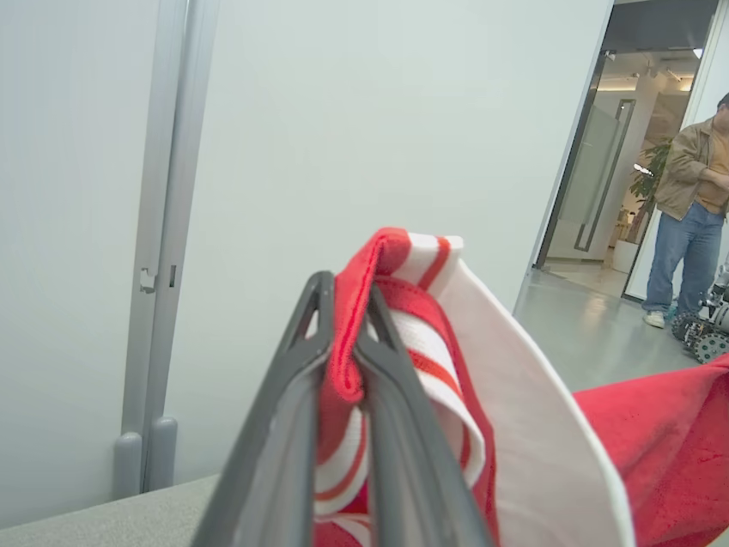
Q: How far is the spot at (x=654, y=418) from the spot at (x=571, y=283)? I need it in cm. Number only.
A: 433.0
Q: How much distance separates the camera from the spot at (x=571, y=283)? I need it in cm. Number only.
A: 419.6
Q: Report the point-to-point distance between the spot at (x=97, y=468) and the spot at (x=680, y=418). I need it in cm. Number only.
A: 69.8
